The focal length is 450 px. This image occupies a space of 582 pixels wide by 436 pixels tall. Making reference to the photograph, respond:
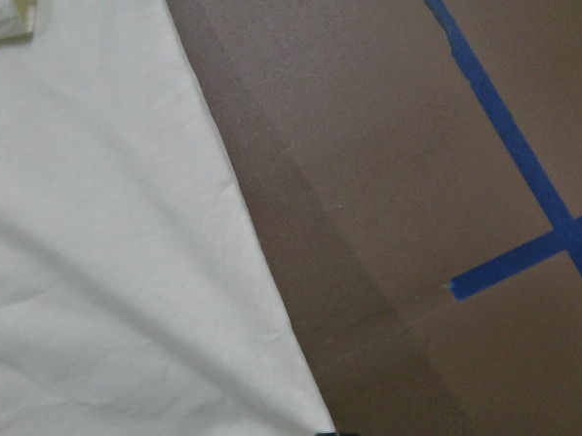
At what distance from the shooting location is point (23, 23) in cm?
23.2

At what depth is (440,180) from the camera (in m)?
0.21

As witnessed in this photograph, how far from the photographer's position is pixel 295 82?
221mm

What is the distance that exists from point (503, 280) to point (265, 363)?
4.30 inches

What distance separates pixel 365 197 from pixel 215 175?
7.0 cm

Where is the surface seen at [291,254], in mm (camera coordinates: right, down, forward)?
(0, 17, 205)

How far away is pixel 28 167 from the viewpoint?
0.21m

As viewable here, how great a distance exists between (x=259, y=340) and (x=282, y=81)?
123 mm

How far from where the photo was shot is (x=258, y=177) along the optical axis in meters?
0.21

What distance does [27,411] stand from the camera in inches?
7.70

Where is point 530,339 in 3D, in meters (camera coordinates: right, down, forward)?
(0.103, 0.052, 0.191)

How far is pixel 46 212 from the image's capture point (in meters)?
0.21

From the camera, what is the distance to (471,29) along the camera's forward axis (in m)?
0.22

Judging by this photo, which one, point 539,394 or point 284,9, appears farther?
point 284,9

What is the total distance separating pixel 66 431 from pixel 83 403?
13 mm

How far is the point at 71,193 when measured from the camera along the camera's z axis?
212mm

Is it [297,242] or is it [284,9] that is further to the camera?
[284,9]

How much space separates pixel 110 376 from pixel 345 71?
0.580 ft

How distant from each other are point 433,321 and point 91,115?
0.19 meters

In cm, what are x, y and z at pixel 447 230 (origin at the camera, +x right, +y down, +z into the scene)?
(7.1, 0.5, 20.2)
